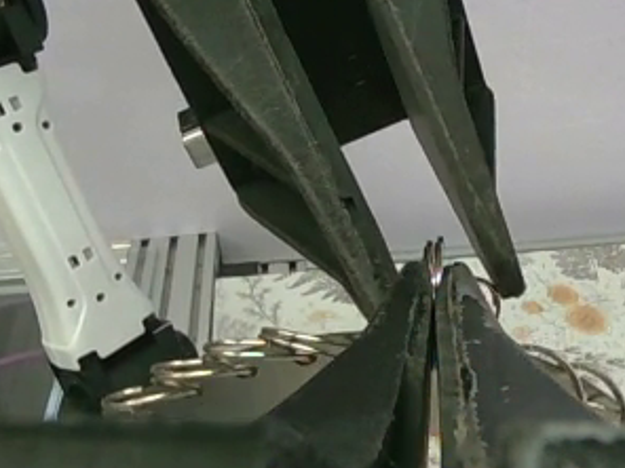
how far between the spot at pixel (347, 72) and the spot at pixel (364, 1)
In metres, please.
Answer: About 0.02 metres apart.
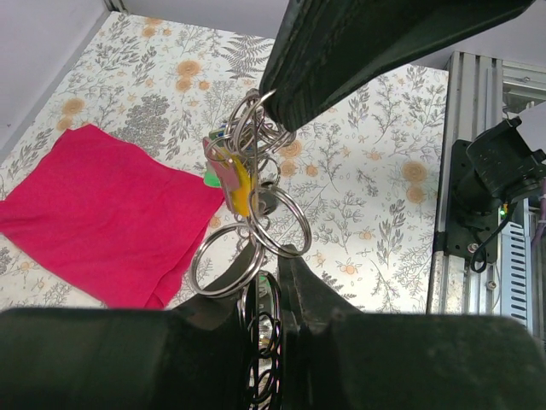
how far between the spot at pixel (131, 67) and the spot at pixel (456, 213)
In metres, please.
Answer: About 0.63 metres apart.
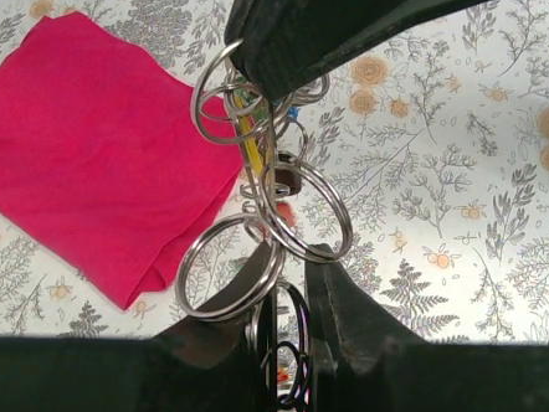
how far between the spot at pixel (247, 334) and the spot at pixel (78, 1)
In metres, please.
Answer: About 0.62 metres apart.
